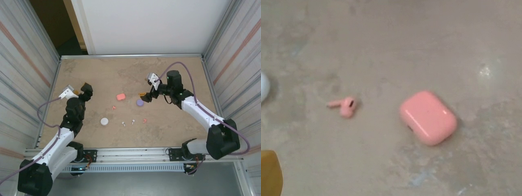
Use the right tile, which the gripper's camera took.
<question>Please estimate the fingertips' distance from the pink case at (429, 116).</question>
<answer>24.0 centimetres</answer>
